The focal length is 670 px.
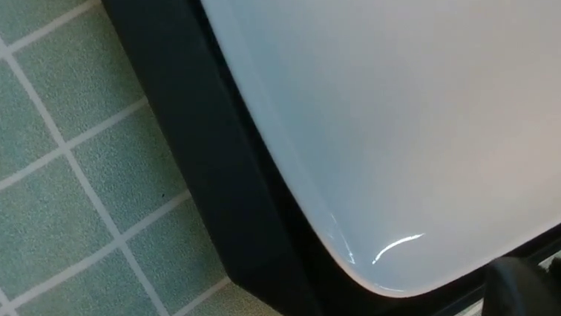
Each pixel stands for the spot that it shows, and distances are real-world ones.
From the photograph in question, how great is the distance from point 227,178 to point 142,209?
0.039m

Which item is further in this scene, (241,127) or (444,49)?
(444,49)

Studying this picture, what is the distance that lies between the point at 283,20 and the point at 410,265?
12.0cm

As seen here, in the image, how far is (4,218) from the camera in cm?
24.2

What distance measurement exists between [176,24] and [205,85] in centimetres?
2.3

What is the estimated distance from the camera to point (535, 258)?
31.5 cm

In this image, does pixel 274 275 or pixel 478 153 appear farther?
pixel 478 153

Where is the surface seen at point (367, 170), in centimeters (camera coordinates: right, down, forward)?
(3.7, 0.5, 28.3)

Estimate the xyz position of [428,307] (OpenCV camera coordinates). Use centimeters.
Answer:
(6.6, 6.6, 29.9)

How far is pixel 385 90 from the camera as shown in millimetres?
282

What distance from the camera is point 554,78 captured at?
307 mm

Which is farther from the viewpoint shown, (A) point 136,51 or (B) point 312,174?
(B) point 312,174

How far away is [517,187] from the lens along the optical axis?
0.307 m

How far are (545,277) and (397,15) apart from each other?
0.190m

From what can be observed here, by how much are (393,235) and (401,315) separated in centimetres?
3.6

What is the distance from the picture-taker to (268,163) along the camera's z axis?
0.842 feet

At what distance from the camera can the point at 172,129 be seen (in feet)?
0.776

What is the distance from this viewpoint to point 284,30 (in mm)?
265

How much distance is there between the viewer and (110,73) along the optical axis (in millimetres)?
248

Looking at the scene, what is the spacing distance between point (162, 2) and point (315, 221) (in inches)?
4.16

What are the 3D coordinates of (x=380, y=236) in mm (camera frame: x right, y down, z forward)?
(43, 33, 288)
